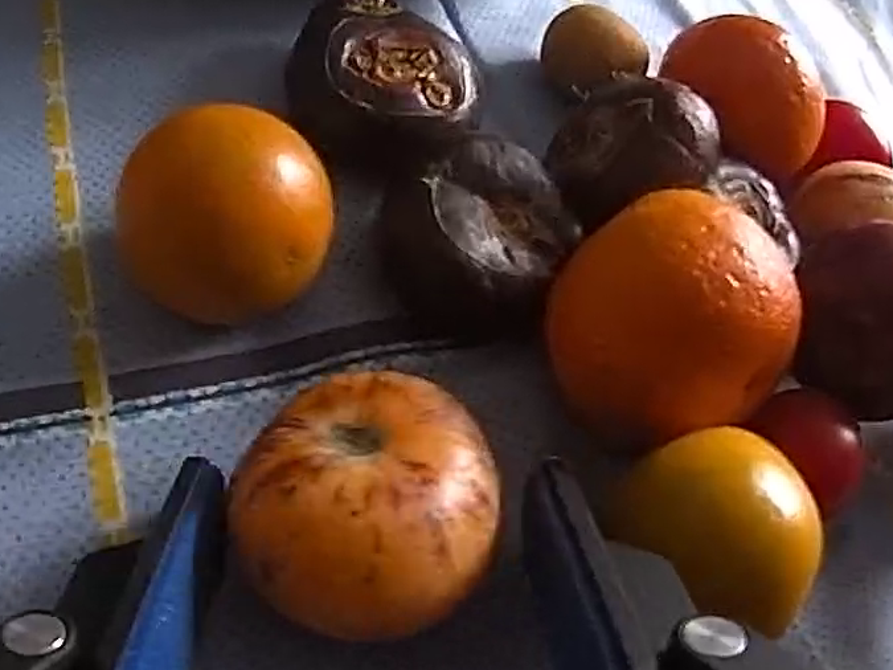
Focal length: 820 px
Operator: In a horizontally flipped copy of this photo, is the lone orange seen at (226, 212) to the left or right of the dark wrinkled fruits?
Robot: right
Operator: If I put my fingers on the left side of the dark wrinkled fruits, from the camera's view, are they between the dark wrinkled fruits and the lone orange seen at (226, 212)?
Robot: yes
